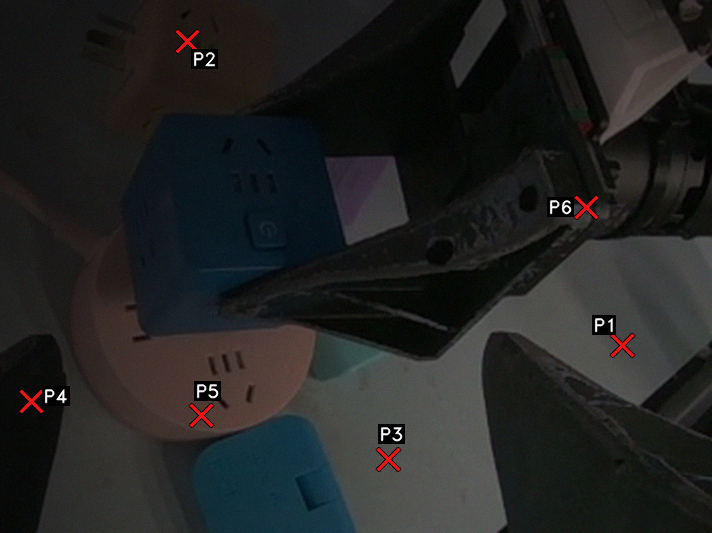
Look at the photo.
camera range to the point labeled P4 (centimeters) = 13
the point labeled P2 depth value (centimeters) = 35
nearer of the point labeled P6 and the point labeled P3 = point labeled P6
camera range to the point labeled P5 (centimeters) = 33
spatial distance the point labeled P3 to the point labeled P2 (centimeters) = 21
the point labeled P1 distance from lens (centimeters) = 54
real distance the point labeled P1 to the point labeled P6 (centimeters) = 33
